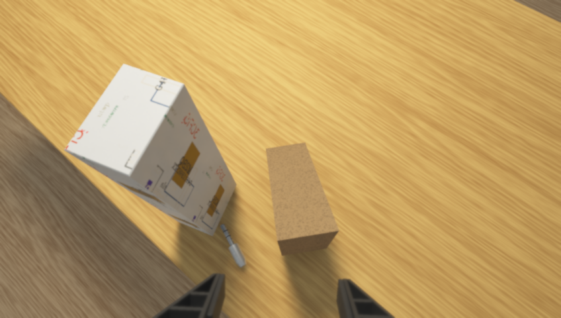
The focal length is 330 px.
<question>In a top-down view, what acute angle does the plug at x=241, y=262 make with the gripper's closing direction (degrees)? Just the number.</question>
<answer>57</answer>
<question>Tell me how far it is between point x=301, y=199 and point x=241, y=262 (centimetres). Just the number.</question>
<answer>11.8</answer>
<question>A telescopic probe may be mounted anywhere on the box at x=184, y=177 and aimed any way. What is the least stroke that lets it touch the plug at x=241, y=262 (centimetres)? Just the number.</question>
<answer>0.5</answer>
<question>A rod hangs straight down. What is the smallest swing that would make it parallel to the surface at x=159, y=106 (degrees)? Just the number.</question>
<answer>90</answer>
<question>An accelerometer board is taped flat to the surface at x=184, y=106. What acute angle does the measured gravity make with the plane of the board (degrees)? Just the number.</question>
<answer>0</answer>
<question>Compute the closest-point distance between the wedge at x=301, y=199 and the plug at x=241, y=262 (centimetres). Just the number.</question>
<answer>4.3</answer>
